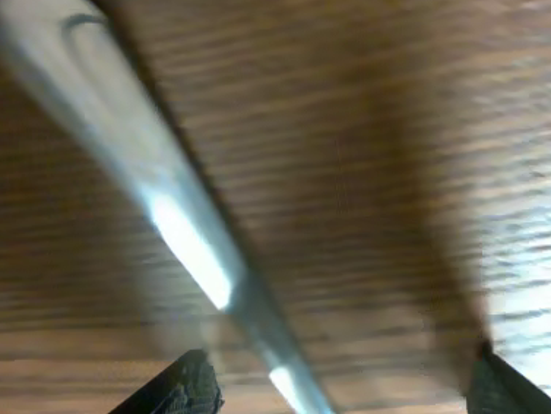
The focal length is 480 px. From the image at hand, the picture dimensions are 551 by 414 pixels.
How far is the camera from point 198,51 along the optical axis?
0.254 feet

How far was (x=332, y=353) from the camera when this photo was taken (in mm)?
96

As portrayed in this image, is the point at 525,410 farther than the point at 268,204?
No

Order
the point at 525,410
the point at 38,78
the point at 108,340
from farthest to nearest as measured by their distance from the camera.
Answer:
the point at 108,340, the point at 38,78, the point at 525,410

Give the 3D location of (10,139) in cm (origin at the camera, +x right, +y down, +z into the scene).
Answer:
(-4.7, -1.2, 9.1)

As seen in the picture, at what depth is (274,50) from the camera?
0.075m

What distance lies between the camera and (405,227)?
82 mm

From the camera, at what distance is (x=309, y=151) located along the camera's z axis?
0.262 feet

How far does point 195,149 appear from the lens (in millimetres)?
84

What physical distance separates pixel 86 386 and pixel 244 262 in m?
0.052

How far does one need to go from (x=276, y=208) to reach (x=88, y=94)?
3.7 cm

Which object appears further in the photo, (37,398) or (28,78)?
(37,398)

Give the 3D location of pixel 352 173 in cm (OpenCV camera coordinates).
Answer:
(1.3, -0.6, 8.0)

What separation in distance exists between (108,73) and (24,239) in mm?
40

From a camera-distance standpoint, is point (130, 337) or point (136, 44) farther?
point (130, 337)

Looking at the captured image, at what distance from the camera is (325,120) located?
0.077 meters

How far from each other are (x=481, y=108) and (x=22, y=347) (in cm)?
10.7

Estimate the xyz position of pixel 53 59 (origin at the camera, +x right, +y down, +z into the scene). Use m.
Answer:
(-0.036, -0.024, 0.083)

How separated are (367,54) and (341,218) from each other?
0.028 meters

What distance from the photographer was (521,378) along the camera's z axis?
0.075 meters

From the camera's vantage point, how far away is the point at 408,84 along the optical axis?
72 mm

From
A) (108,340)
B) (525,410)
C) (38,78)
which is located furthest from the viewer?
(108,340)

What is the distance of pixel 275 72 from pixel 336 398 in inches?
2.67
